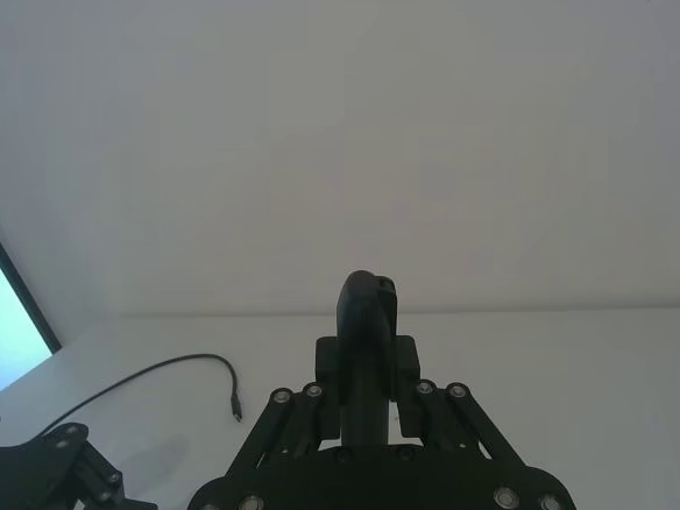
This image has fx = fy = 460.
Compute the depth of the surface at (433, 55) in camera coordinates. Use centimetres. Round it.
45
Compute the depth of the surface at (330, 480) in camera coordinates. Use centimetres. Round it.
10
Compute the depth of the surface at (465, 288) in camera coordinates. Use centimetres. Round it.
58
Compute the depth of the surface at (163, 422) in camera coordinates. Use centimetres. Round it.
54
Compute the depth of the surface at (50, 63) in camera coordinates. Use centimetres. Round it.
58
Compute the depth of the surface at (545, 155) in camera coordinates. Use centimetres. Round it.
47
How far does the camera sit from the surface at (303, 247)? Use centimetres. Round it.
62
